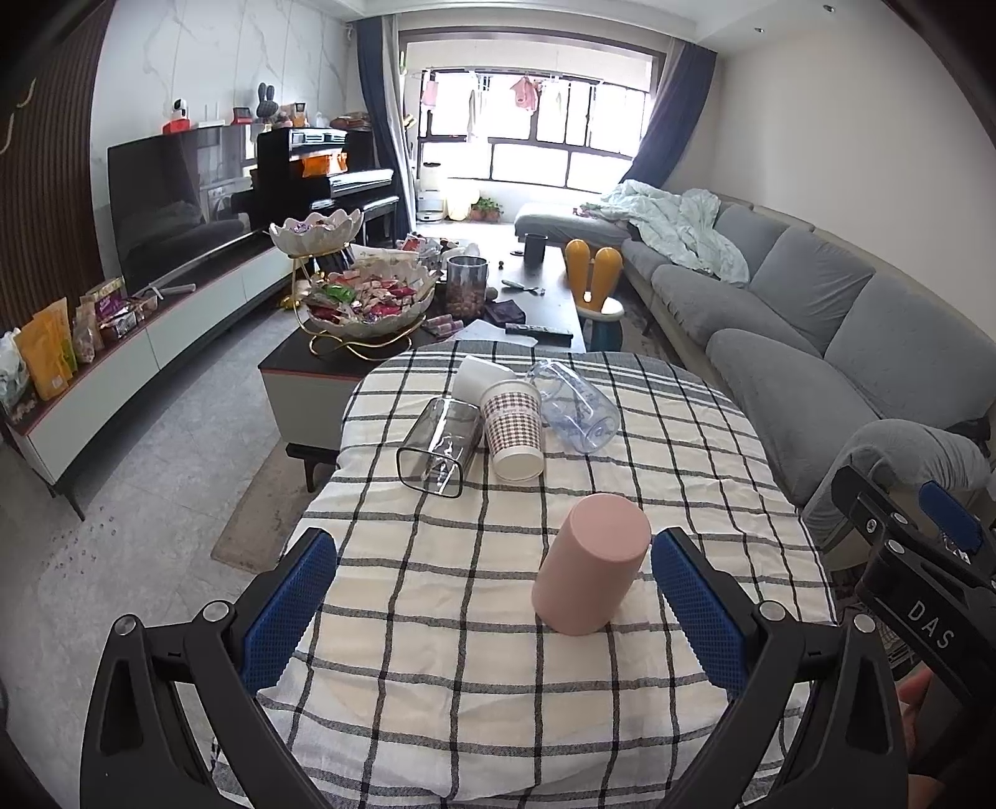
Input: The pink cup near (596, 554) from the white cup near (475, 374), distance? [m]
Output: 0.270
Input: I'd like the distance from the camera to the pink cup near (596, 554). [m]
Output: 0.216
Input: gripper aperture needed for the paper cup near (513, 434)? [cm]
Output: 5.3
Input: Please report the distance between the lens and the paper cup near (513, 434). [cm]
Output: 37.8
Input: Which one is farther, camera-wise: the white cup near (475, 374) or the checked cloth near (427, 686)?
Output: white cup
